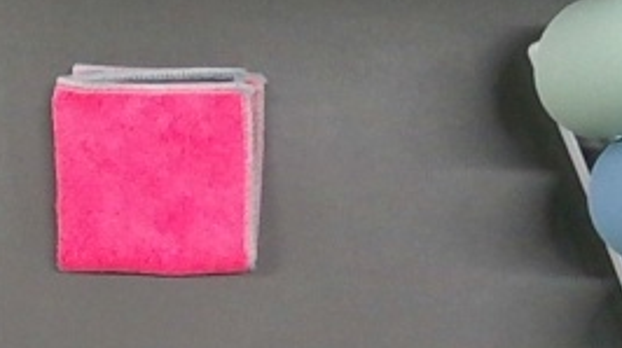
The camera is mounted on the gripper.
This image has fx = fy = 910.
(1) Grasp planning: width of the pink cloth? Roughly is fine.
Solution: The width across the pink cloth works out to 12 centimeters.
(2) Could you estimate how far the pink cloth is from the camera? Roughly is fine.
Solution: The depth of the pink cloth is 54 centimeters.
